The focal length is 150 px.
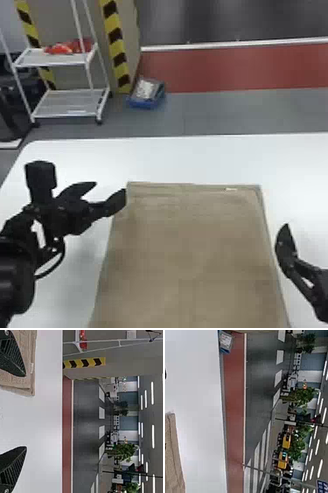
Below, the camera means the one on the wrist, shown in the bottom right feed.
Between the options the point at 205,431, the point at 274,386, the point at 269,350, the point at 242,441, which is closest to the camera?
the point at 205,431

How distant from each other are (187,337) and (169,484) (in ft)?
0.895

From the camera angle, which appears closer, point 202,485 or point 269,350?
point 202,485

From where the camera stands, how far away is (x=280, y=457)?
7494 mm

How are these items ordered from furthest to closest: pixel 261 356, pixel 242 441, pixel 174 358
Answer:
pixel 261 356, pixel 242 441, pixel 174 358

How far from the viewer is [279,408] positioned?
317.84 inches

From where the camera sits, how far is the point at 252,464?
4.459 m

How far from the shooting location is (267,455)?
21.854ft

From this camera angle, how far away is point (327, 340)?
1081.3cm

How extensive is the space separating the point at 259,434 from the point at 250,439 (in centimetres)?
95.5

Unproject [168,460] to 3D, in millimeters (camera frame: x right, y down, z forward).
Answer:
(-139, 87, 242)

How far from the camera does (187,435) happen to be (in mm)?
283

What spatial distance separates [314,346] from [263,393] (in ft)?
28.684

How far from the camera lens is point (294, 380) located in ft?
30.037

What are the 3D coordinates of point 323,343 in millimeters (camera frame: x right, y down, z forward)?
(5165, -4659, 10918)

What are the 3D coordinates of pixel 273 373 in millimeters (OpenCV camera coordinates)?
(990, -1437, 5829)

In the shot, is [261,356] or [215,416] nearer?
[215,416]

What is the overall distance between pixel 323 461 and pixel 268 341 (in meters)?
6.884

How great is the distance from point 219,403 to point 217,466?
7.59 inches

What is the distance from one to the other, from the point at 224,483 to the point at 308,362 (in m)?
12.904

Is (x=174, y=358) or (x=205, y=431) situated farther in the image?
(x=205, y=431)

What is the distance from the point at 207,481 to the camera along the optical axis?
0.389 m

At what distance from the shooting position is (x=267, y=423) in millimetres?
5908
